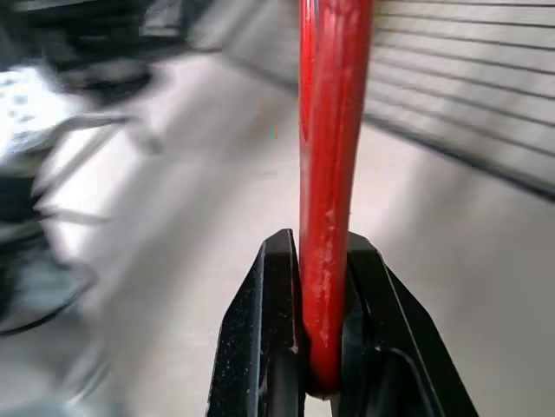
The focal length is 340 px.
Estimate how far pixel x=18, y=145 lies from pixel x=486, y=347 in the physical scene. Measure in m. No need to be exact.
0.27 meters
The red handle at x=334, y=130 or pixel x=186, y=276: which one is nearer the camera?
The red handle at x=334, y=130
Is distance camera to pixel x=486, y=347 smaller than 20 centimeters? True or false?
True
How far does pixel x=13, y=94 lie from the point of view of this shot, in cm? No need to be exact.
20 centimeters
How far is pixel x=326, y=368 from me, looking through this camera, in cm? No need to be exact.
6 centimeters
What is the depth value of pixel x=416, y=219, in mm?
163 millimeters
